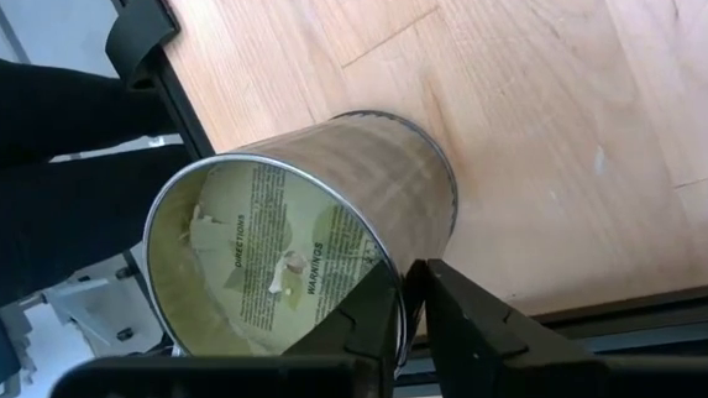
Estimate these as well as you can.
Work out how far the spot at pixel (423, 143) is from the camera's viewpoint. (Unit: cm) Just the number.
15.8
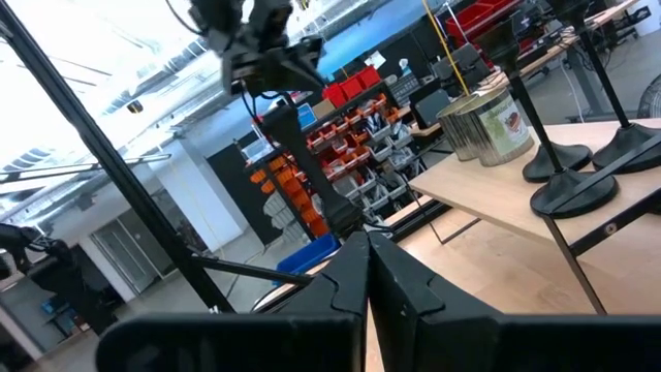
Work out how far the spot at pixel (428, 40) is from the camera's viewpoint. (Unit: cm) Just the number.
401.6
